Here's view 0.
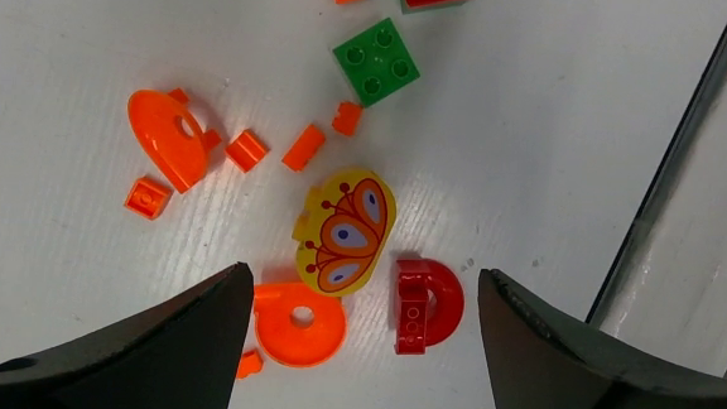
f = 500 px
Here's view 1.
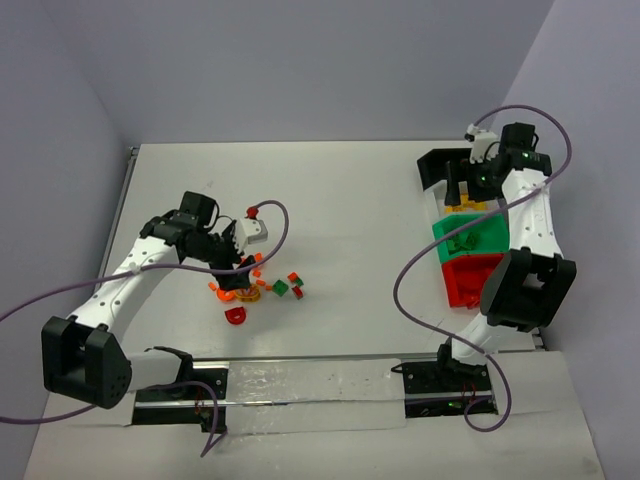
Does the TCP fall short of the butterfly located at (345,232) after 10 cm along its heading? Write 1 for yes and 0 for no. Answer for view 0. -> 0
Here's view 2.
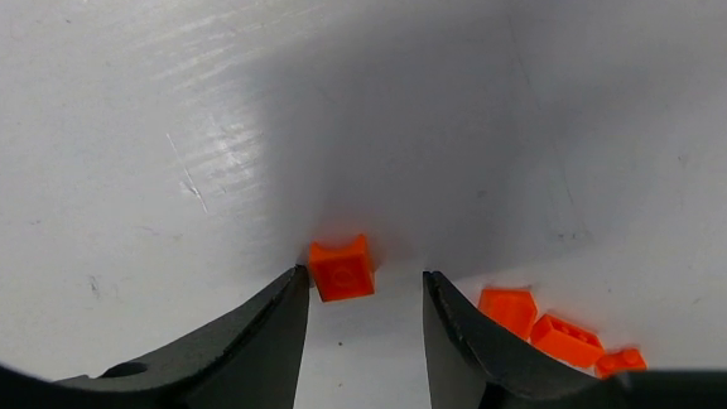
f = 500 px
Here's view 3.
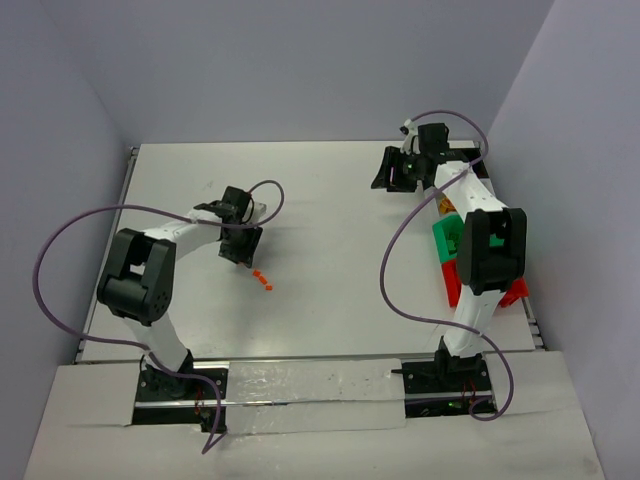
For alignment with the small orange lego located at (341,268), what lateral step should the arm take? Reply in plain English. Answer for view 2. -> Approximately 0.6 cm left.
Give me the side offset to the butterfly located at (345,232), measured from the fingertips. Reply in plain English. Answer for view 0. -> Close to 1.3 cm left.
